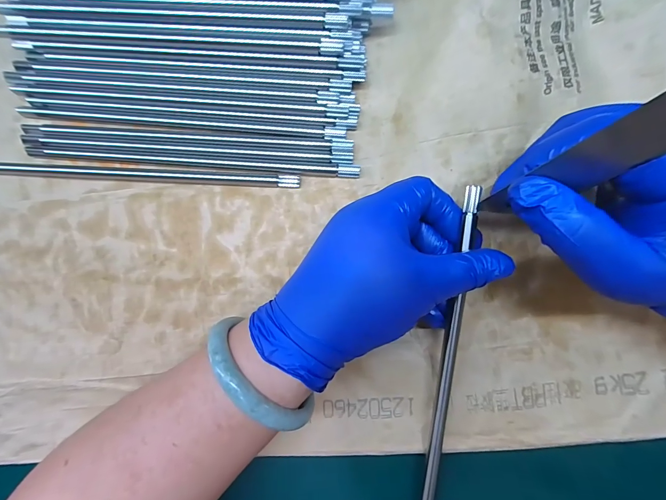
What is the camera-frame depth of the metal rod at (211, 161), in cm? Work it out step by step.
Opposite edges: (26, 150), (360, 172)
Real size across the line of sight ≈ 22.9 cm
Apparent size = √((360 - 26)² + (172 - 150)²) = 335 px
Focal length ≈ 330 px
Distance from the camera = focal length · real size / apparent size = 330 · 22.9 / 335 = 22.6 cm
